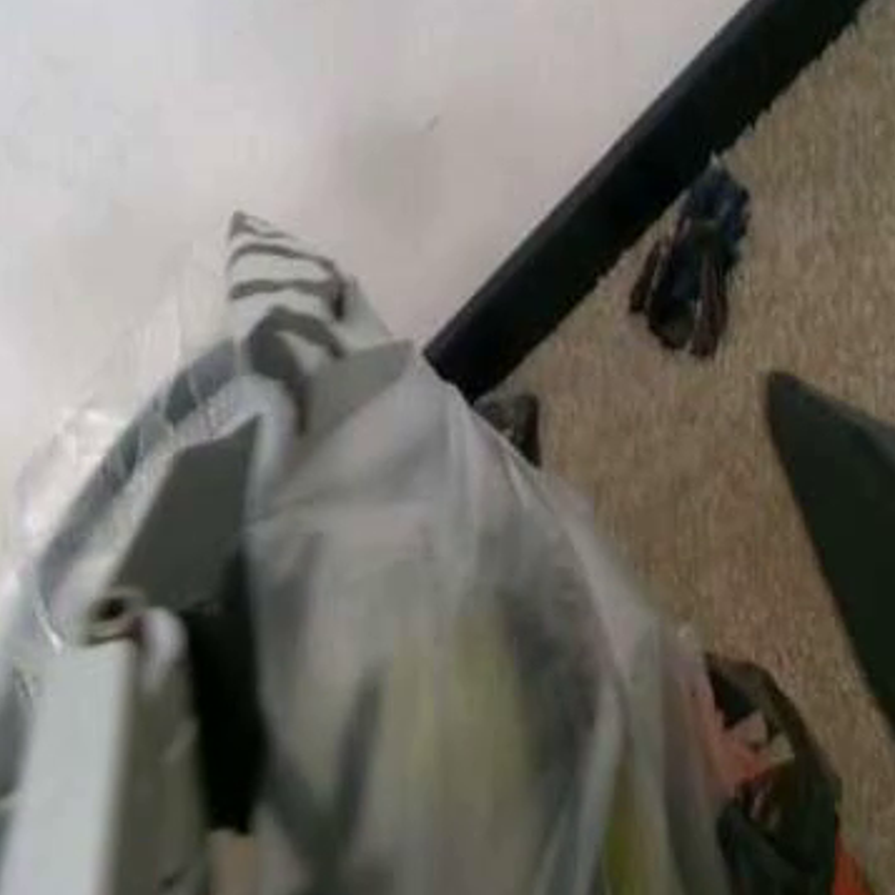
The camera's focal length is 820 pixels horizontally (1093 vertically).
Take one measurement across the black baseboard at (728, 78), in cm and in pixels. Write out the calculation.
Physical span: about 4.6 cm
Edges: (703, 54), (761, 110)
Apparent span = sqrt((761 - 703)^2 + (110 - 54)^2) = 81 px
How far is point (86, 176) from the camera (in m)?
0.395
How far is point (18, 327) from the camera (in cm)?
43.2
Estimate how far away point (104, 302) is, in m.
0.436
